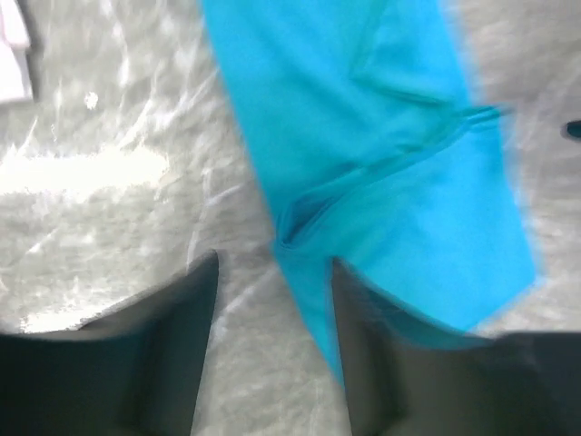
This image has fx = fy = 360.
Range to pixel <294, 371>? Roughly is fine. 29 centimeters.
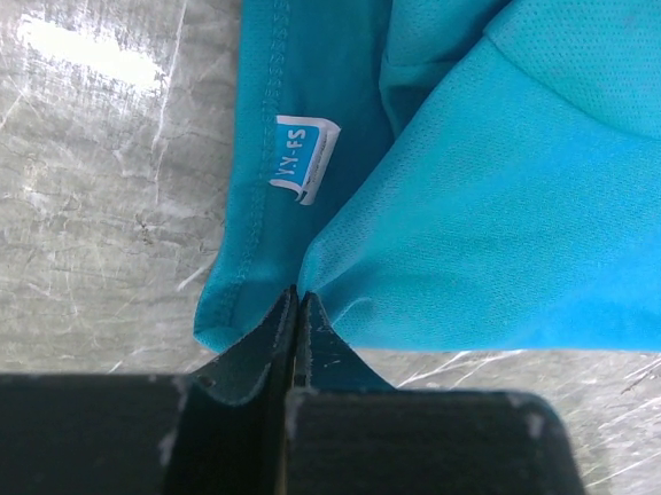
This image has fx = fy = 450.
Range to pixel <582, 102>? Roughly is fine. 14 centimeters.
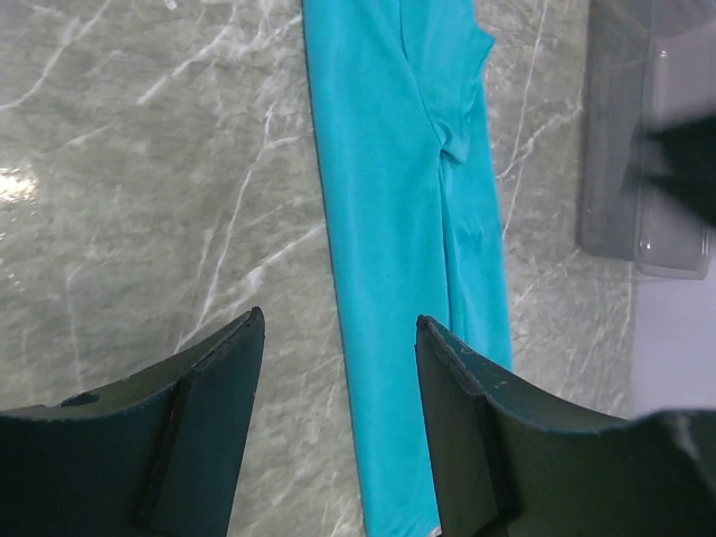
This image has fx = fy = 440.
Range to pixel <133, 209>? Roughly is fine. 26 centimeters.
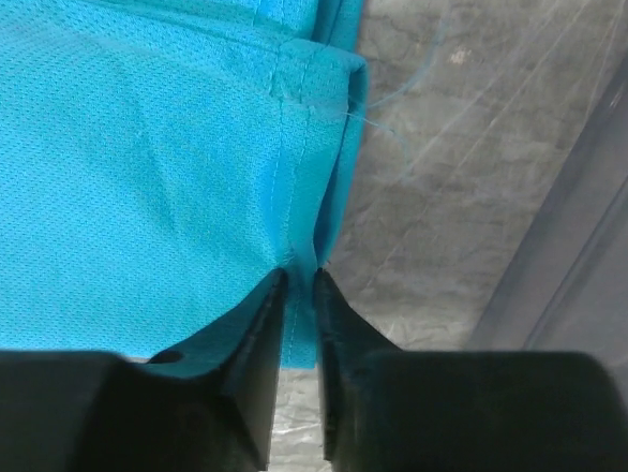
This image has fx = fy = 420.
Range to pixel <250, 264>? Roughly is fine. 15 centimeters.
